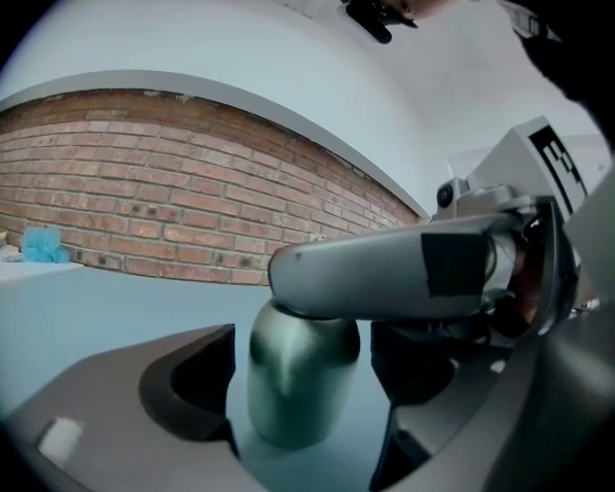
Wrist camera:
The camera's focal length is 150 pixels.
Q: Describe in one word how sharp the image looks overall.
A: Blurry
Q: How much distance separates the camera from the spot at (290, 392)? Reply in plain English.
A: The distance from the camera to the spot at (290, 392) is 72 millimetres.
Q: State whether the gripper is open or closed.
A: Partly open
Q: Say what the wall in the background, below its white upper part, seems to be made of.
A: It seems to be made of reddish-brown bricks.
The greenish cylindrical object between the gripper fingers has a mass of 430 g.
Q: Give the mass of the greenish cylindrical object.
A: 430 g
